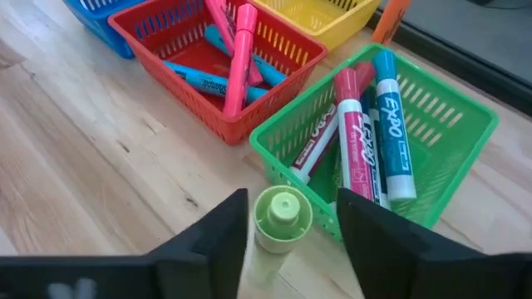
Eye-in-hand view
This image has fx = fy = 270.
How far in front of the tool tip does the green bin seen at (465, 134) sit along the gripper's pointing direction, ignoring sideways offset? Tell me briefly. It's 104 millimetres.
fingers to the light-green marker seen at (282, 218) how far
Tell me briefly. Distance is 32 millimetres.
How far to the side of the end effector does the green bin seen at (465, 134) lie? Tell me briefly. Looks like 145 millimetres to the right.
